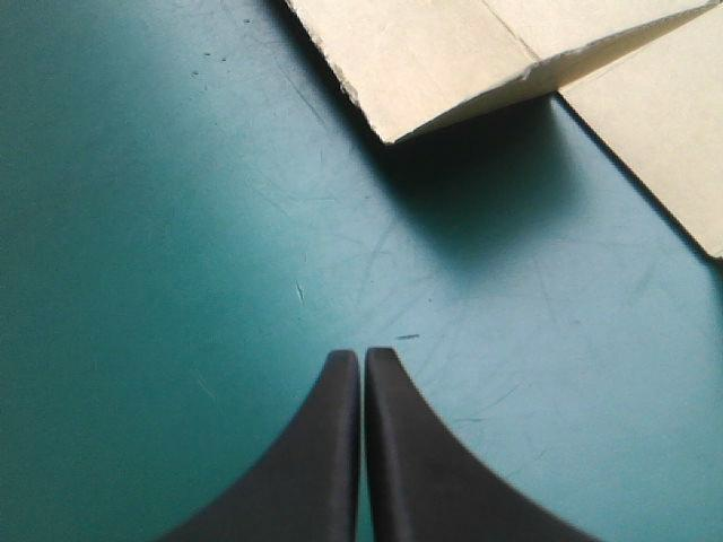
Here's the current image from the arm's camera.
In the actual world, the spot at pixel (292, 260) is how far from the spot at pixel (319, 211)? Straight line: 2.7 cm.
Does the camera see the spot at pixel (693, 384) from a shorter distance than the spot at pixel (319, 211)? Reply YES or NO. YES
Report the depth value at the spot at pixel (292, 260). I'd estimate 25.5 cm.
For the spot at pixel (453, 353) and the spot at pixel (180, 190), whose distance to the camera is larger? That would be the spot at pixel (180, 190).
